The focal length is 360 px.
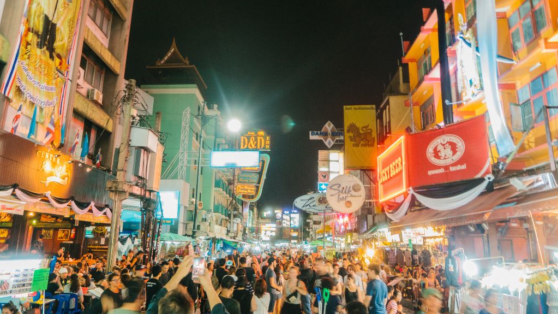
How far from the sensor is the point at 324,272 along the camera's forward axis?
8772 mm

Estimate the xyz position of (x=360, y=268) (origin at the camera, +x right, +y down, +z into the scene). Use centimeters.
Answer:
(329, 451, 1447)

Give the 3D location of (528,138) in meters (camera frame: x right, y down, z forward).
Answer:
(8.29, -0.60, 12.09)

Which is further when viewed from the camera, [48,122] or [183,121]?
[183,121]

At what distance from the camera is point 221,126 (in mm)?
53279

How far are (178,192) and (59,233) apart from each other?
12.1 m

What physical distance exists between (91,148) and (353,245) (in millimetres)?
31315

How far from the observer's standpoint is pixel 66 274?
12143mm

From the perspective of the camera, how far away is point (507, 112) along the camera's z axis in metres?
13.3

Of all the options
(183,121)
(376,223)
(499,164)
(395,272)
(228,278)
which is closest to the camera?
(228,278)

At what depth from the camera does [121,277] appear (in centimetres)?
688

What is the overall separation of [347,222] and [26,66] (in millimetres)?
39962

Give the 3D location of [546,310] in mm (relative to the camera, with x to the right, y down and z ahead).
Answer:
(5946, 3421, 8105)

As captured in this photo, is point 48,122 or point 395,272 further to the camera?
point 395,272

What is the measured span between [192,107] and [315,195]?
25.7 metres

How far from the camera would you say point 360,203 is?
11826mm

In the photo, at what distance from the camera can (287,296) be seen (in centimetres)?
854

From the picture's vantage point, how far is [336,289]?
25.5ft

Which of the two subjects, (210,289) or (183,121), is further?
(183,121)

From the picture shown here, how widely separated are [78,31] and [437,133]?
1619 centimetres

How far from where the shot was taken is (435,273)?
15833 mm

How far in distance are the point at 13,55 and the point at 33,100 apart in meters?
2.01

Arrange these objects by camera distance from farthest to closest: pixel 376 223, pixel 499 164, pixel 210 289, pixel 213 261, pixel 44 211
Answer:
pixel 376 223, pixel 213 261, pixel 44 211, pixel 499 164, pixel 210 289
